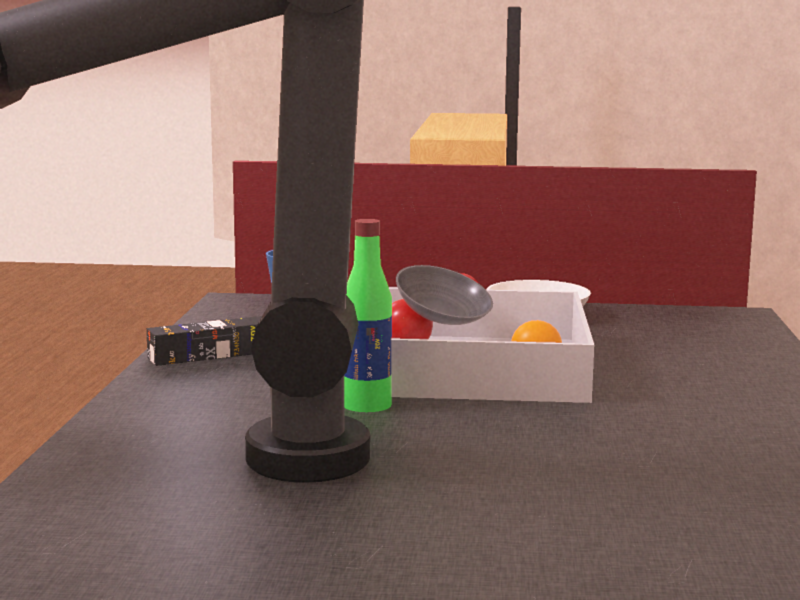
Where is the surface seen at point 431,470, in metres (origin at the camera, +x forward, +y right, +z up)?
(1.311, 0.034, -0.182)

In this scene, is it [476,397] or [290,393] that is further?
[476,397]

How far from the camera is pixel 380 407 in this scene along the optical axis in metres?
1.503

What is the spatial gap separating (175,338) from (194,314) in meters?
0.286

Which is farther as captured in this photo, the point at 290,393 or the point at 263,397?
the point at 263,397

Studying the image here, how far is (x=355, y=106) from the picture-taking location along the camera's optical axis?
123.6 cm

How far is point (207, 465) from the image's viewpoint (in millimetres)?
1320

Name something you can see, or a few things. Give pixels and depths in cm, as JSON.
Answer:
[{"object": "bowl", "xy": [443, 295], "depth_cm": 177.2}, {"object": "bottle", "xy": [372, 327], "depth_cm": 147.6}]

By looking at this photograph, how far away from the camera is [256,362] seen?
1254 mm

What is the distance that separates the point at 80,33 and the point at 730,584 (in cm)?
79.7

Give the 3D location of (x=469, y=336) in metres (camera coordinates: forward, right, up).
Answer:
(1.837, 0.104, -0.055)

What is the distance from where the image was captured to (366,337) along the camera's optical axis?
147.8 cm

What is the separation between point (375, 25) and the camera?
622.5cm

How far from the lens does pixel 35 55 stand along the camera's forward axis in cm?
121.7

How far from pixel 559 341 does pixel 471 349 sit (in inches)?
6.43

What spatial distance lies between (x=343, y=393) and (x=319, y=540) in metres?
0.217

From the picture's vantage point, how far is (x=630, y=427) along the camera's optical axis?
145.1cm

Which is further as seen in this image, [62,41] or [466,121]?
[466,121]
